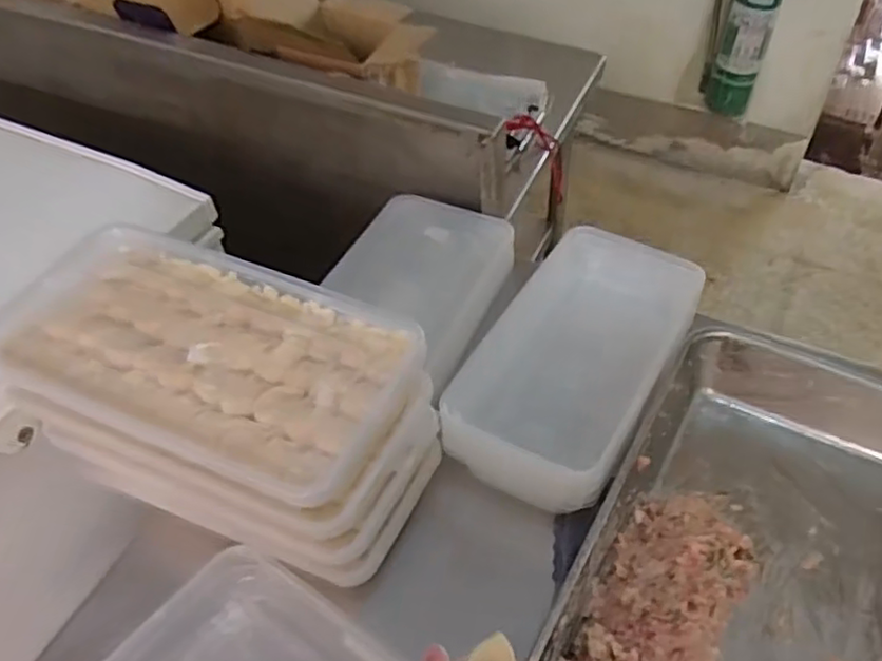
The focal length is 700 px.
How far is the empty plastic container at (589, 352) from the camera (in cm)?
74.2
